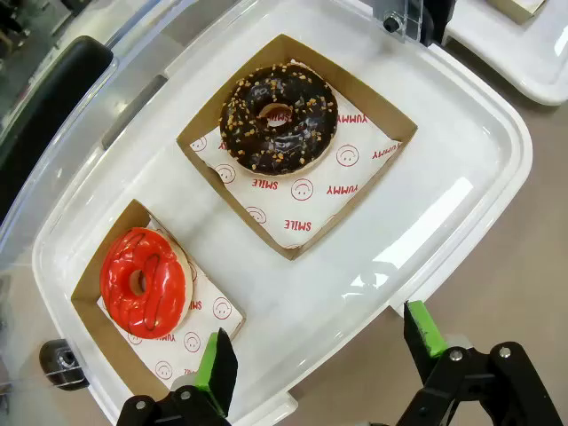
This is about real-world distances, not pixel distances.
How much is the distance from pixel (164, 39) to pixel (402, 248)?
Roughly 294 mm
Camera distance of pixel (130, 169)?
Roughly 296 mm
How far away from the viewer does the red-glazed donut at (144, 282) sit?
Roughly 253 mm
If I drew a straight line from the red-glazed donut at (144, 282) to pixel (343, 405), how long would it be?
Roughly 194 mm
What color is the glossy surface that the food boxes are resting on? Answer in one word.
White
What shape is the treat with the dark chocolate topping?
A round ring
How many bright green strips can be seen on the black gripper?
Two green strips
